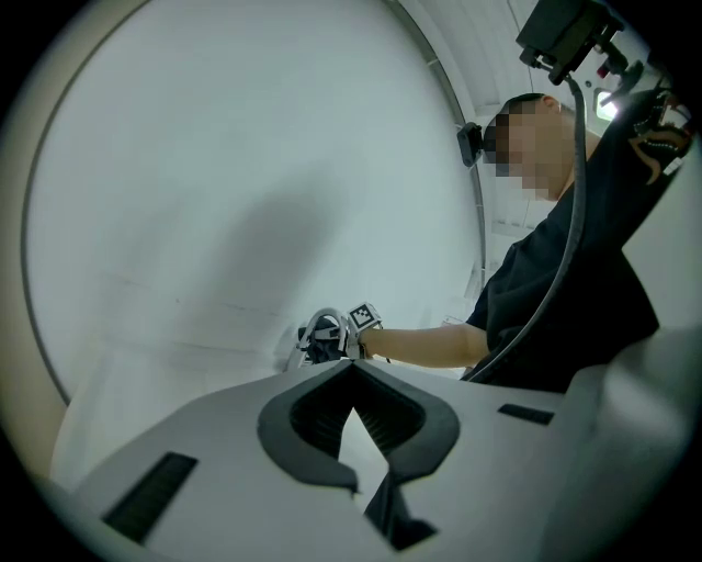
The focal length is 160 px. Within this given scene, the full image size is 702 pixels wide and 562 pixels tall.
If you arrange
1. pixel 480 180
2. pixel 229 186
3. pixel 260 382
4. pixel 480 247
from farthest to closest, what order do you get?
pixel 480 247 → pixel 480 180 → pixel 229 186 → pixel 260 382

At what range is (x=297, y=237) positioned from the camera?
0.43 m

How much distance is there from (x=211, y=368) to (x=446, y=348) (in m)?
0.59

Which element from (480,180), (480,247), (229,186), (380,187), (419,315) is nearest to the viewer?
(229,186)

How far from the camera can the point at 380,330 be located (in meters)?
0.42

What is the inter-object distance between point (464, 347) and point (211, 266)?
61.1cm

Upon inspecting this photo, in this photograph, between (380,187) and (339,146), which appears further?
(380,187)

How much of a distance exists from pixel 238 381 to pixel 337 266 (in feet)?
1.53

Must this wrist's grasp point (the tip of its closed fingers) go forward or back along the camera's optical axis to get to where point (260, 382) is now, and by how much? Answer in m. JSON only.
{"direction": "back", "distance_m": 0.037}

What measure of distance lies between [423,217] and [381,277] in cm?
47.4

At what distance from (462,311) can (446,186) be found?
916 millimetres

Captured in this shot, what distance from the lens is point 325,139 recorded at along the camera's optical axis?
392 millimetres

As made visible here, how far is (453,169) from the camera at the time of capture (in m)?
1.07

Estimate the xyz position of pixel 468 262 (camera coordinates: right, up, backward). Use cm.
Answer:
(171.7, 26.7, -209.0)

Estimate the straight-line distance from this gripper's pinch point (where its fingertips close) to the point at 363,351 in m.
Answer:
0.34

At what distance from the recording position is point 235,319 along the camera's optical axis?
1.205ft

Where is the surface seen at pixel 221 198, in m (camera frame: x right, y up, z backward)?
(-0.279, 0.180, -0.280)

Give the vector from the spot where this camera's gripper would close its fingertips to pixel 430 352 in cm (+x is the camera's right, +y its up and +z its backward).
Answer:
(18.3, -11.7, -24.3)

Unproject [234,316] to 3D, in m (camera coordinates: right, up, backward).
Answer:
(-0.294, -0.090, -0.364)

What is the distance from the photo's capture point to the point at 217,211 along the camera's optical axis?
284 millimetres

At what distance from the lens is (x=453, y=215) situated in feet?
4.03

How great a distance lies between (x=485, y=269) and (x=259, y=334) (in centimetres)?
490.8

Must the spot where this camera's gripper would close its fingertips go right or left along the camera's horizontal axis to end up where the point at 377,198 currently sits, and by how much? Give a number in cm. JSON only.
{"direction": "right", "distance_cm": 9.7}

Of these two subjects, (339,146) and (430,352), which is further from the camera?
(339,146)

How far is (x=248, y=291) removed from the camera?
377 mm

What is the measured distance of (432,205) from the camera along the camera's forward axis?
918 millimetres

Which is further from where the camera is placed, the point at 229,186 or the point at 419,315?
the point at 419,315
